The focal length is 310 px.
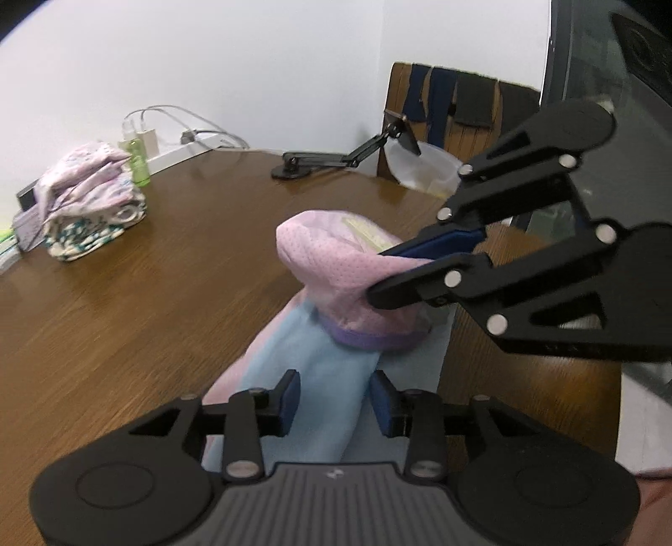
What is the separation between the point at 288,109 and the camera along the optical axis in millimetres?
714

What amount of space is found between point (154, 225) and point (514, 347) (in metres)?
0.39

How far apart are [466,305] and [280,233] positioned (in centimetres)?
10.6

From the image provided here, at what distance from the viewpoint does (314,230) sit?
0.16m

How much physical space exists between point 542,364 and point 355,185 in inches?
12.31

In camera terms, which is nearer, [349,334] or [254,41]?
[349,334]

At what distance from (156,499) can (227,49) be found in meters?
0.77

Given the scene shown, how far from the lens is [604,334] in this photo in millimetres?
66

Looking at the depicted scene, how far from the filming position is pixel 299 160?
41.5cm

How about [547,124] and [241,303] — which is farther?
[241,303]

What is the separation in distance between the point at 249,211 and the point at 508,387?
0.32m

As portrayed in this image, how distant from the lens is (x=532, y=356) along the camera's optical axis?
196mm

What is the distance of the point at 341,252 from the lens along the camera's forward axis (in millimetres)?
149

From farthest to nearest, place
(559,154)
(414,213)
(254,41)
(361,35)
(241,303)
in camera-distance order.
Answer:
(361,35), (254,41), (414,213), (241,303), (559,154)

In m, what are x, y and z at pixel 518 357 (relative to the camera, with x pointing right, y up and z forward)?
(0.131, -0.038, 0.196)

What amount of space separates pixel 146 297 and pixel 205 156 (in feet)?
1.35

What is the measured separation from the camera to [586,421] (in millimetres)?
152

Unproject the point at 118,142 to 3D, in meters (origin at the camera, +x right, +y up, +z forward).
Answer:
(-0.408, 0.303, 0.420)

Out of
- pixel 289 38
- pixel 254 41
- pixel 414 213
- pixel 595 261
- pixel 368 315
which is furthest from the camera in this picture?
pixel 289 38

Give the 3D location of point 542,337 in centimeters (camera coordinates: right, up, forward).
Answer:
(6.4, -1.0, 8.1)

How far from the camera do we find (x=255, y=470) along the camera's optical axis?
0.198 ft

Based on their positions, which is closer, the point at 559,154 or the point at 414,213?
the point at 559,154

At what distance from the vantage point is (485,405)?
0.09m
